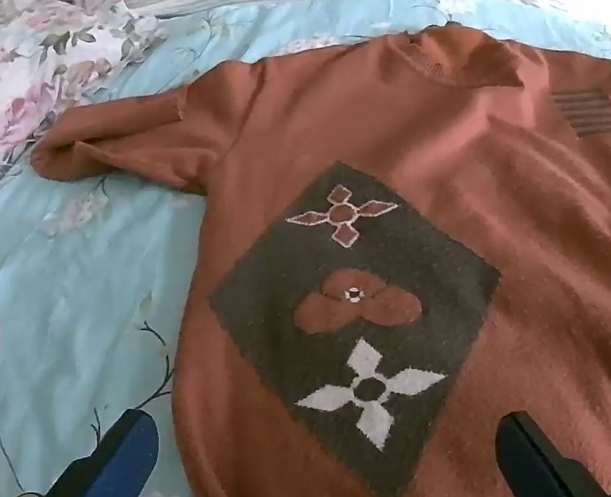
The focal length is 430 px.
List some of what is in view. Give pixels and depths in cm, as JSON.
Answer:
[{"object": "floral cloth", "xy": [10, 84], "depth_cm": 42.8}, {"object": "rust-orange knitted sweater", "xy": [564, 271], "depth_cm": 23.9}, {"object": "light blue floral sheet", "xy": [44, 312], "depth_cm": 27.7}]

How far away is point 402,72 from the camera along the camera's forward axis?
42.9 centimetres

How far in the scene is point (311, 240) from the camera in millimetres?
282

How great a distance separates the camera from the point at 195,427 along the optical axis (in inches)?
7.79

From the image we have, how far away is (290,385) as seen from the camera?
0.694 feet

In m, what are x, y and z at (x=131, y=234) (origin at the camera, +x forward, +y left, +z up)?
(0.322, 0.138, 0.013)

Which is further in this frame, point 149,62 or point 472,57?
point 149,62

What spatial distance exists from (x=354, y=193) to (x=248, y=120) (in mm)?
145

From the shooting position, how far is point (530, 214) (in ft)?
0.921

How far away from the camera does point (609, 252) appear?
24.0 cm

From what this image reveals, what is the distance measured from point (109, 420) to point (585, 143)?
0.454 meters

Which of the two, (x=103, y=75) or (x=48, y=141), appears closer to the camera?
(x=48, y=141)

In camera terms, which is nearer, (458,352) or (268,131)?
(458,352)

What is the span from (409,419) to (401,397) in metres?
0.012

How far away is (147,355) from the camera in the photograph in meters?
0.243

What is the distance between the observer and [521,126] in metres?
0.363

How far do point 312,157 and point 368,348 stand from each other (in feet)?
0.590

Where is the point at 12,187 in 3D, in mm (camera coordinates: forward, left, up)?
(404, 333, 78)
